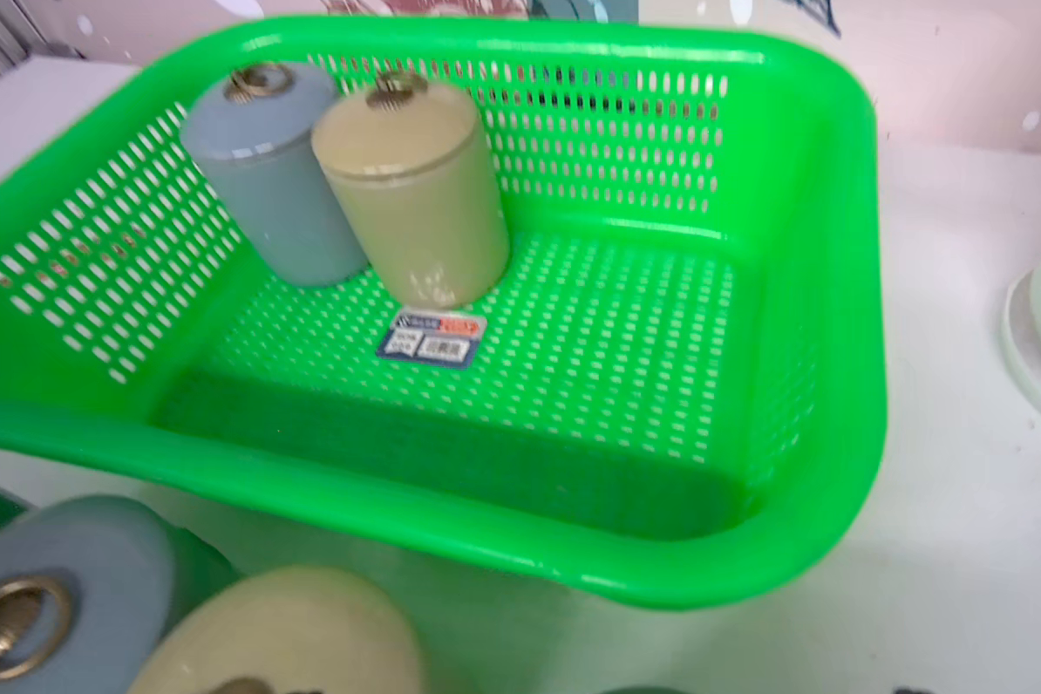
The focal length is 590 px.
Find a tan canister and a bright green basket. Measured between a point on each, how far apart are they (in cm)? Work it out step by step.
Tan canister: at (398, 139), depth ≈ 26.7 cm
Bright green basket: at (648, 452), depth ≈ 27.2 cm
Difference across the image ≈ 17.5 cm
Depth difference = 27.2 − 26.7 = 0.5 cm
Distance = √(difference across the image² + depth difference²) = √(17.5² + 0.5²) = 17.5 cm
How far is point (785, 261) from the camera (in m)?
0.281
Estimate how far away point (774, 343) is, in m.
0.262
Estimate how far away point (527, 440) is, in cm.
28.1
